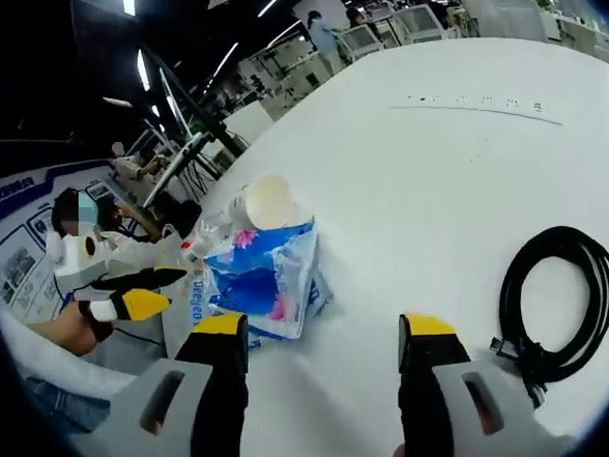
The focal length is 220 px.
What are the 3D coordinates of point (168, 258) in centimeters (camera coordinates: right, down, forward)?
(-38.0, 8.7, 52.1)

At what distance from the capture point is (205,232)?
12.16 inches

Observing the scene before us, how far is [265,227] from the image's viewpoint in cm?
26.2

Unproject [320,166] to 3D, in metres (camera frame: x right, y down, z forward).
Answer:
(0.024, -0.094, 0.322)

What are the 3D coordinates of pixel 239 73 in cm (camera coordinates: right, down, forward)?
(-164.9, -373.2, 417.1)

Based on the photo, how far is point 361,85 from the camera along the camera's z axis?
18.43 inches

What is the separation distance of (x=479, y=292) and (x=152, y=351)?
0.489 m

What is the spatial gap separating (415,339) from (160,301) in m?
0.194

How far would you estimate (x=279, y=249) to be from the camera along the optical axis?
15.7cm

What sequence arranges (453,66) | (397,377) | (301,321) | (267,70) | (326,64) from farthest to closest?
(267,70) > (326,64) > (453,66) > (301,321) > (397,377)

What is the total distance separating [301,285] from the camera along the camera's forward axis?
0.165m

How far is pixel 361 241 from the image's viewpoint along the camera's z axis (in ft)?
0.640

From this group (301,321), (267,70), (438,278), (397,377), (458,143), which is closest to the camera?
(397,377)

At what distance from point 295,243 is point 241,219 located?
13.2cm

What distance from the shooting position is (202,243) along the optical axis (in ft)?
1.006

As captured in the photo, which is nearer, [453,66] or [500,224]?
[500,224]

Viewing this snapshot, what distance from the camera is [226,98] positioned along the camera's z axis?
4.394m

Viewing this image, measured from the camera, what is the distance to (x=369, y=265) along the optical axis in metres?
0.176

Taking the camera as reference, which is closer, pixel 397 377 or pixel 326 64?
pixel 397 377

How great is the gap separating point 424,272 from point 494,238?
6.3 centimetres

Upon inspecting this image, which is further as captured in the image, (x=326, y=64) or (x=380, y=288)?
(x=326, y=64)

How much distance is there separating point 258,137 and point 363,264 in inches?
81.49

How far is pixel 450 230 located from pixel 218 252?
24.5 cm
